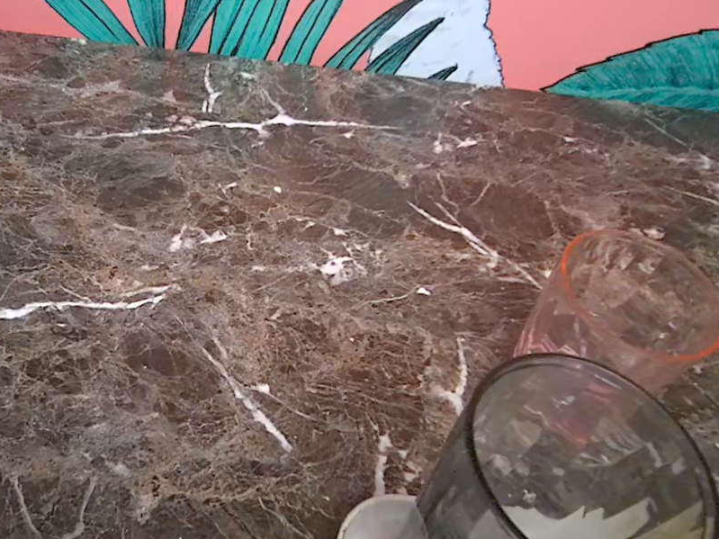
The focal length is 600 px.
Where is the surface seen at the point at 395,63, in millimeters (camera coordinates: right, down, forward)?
(25, -185, 633)

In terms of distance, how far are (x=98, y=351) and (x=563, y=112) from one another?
479 mm

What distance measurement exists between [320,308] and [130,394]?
143 millimetres

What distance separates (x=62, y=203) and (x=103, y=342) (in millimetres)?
127

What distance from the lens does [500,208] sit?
1.749ft

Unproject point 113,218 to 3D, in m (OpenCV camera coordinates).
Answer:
(-0.187, -0.037, 0.433)

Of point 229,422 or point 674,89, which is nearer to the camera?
point 229,422

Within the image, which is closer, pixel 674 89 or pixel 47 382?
pixel 47 382

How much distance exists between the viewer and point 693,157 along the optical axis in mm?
630

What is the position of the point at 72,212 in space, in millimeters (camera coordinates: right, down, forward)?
(-218, -41, 427)

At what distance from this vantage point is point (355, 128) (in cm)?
56.0

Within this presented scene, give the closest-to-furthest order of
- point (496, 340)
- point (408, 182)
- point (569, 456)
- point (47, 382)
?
point (569, 456) → point (47, 382) → point (496, 340) → point (408, 182)

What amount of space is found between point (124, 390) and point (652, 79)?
1.889ft

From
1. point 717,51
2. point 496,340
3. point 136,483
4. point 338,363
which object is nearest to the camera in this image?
point 136,483

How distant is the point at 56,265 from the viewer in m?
0.392

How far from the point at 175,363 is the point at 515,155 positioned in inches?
13.92

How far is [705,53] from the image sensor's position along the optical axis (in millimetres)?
667

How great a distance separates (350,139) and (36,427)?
346 millimetres

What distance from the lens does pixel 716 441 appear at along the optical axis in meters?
0.437

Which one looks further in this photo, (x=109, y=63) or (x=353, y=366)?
(x=109, y=63)

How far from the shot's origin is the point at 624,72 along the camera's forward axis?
26.42 inches

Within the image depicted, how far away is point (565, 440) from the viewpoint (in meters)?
0.268

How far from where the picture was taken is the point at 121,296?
390mm
